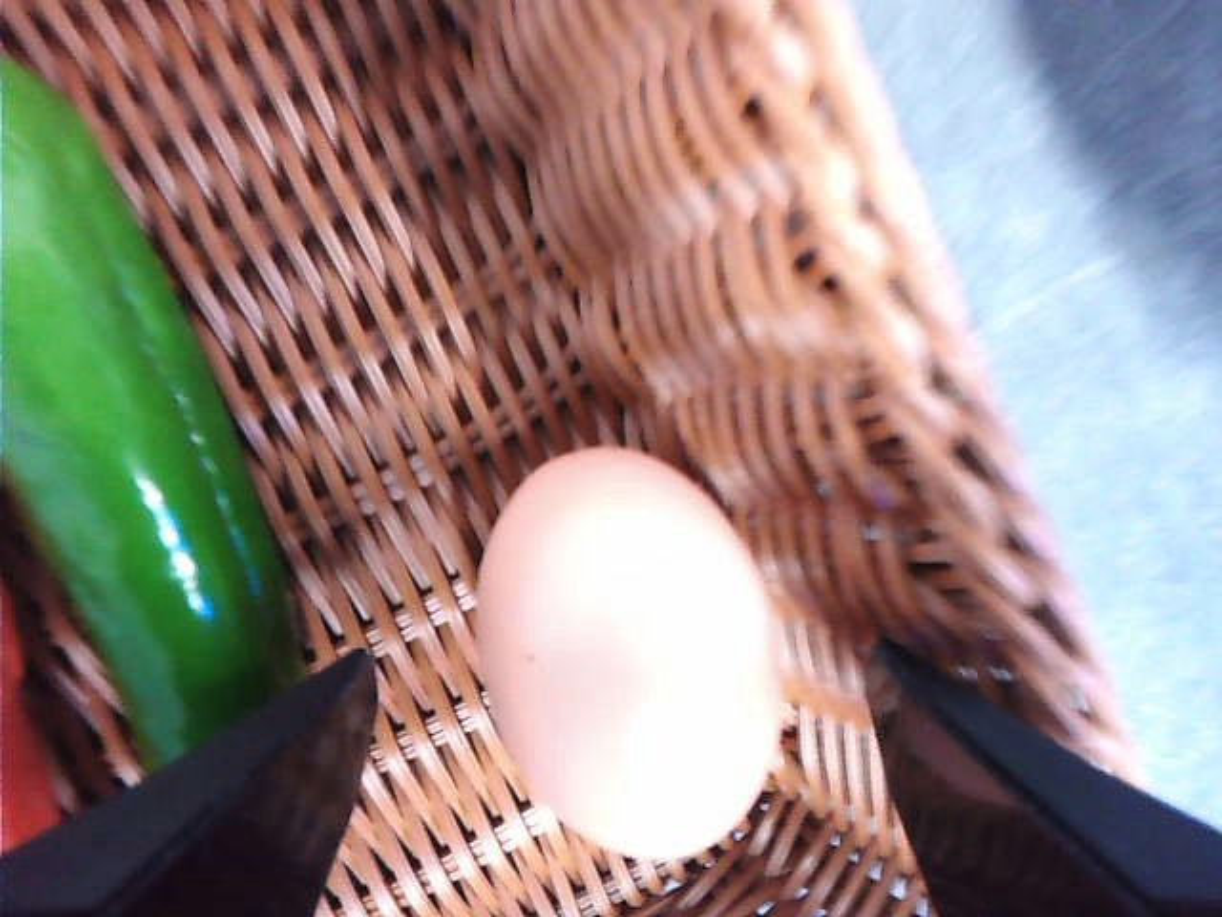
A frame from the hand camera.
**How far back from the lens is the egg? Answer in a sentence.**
I'd estimate 0.119 meters.

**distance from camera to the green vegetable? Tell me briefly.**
Maybe 0.110 meters.

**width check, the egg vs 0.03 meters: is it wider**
Yep

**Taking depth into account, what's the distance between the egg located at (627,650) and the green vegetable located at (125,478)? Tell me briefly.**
Looks like 0.068 meters.

